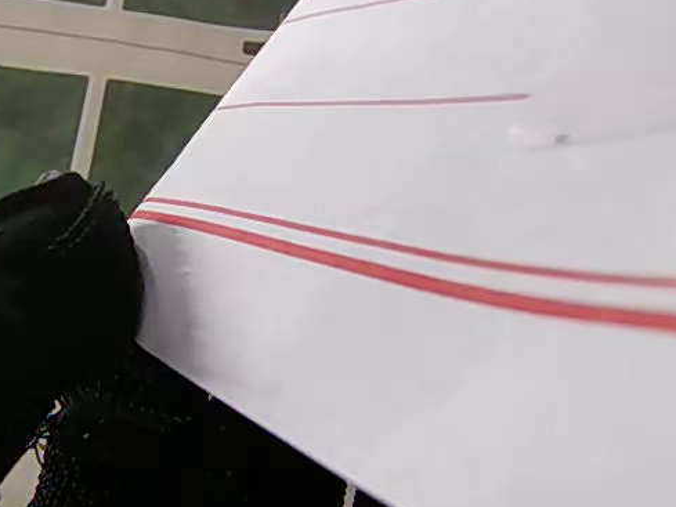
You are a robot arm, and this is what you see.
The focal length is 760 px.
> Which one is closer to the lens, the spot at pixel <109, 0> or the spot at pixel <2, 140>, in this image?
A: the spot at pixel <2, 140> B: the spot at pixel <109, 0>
A: the spot at pixel <2, 140>
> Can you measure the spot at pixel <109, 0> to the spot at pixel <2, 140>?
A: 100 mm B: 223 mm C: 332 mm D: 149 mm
D: 149 mm
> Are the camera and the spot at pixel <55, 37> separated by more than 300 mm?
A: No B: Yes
B: Yes
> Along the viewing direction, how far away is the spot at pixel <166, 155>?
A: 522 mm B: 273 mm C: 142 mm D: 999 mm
A: 522 mm
